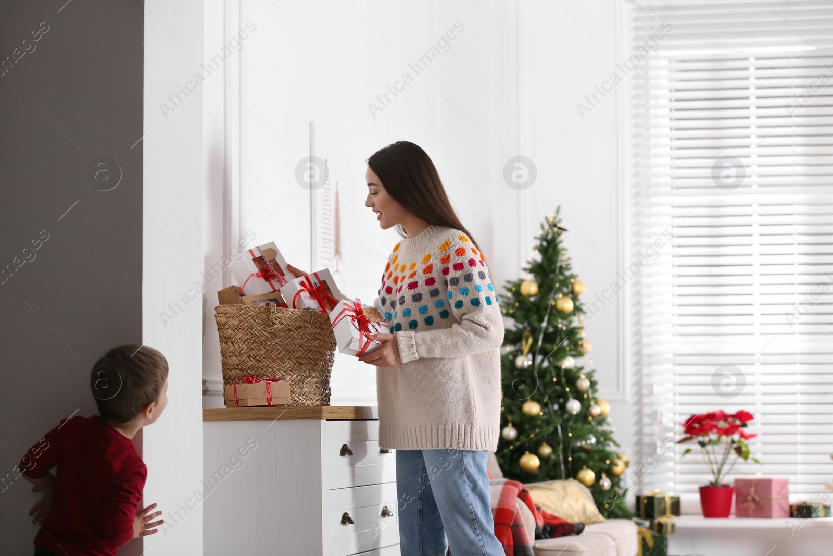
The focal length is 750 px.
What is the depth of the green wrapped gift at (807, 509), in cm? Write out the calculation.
Edges: (789, 509), (830, 509)
True size ≈ 23.7 cm
Size in the image = 830 - 789 = 41 px
Distance from the camera = focal length · true size / size in the image = 750 · 23.7 / 41 = 433.5 cm
